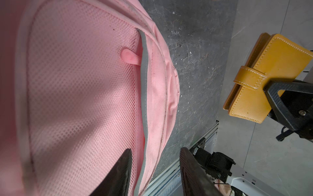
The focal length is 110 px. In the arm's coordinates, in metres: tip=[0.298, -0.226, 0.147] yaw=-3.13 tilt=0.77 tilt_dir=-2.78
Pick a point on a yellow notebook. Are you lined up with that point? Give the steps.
Yellow notebook: pixel (274, 71)
Spot straight below the gripper: (127, 132)
Offset right in the image ≈ 0.163 m
Offset up in the image ≈ 0.064 m
Image right, in the arm's axes = (cos(yaw), sin(yaw)) = (cos(-3.13), sin(-3.13)) = (-1.000, -0.012)
Image up, in the arm's axes = (-sin(yaw), cos(yaw)) = (0.012, -1.000)
Move = offset right × image right + offset up × image up = 0.163 × (-1.000, -0.012) + 0.064 × (0.012, -1.000) = (-0.162, -0.066) m
Goal = tip + move = (0.298, -0.226) + (-0.162, -0.066) = (0.136, -0.292) m
Length of the move = √((-0.162)² + (-0.066)²) = 0.175 m
Lined up (within 0.02 m)? 0.175 ≥ 0.02, so no
